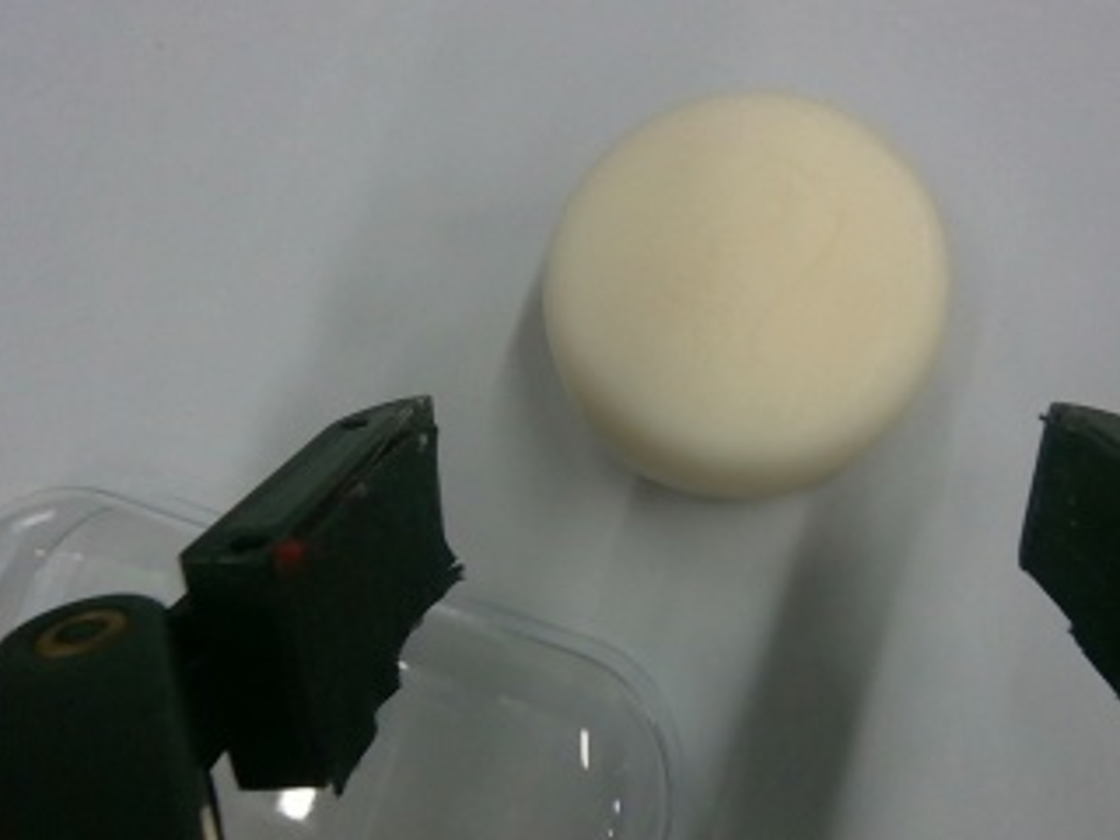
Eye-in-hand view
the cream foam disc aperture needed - 2.5 inches
